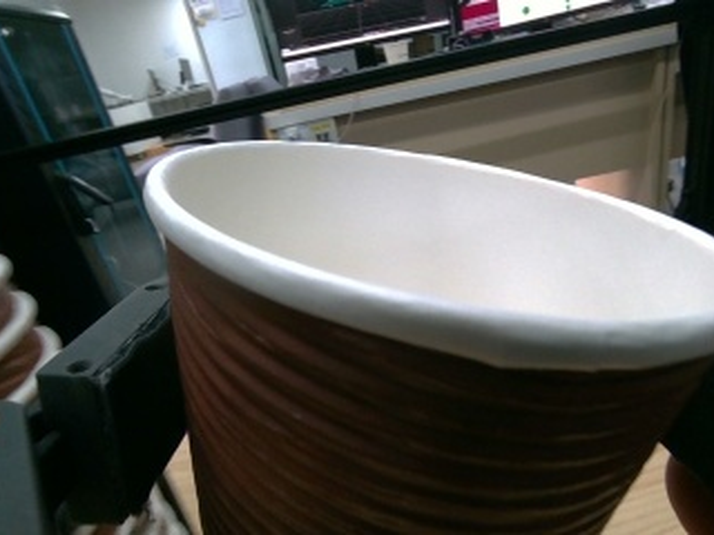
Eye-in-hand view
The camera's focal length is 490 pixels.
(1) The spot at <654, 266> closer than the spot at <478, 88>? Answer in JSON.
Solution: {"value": true}
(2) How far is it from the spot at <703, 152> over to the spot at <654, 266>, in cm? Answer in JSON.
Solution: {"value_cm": 132}
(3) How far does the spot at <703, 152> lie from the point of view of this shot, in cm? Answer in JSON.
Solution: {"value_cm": 112}
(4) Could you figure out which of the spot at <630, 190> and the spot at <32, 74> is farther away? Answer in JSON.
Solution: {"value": "spot at <630, 190>"}
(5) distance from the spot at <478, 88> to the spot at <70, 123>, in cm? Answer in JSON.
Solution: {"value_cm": 127}
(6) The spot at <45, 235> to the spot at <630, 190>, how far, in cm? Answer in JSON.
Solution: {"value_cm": 182}
